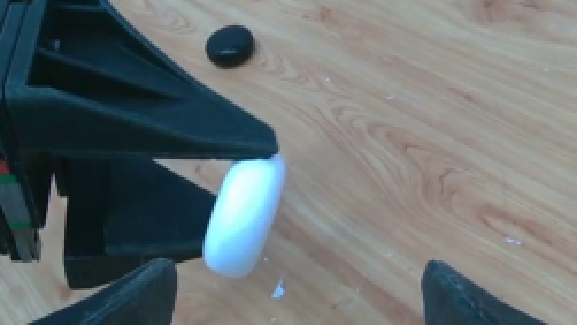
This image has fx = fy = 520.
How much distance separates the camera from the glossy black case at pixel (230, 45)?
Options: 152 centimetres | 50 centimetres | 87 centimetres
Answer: 50 centimetres
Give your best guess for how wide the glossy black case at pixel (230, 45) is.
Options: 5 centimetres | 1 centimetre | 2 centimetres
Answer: 5 centimetres
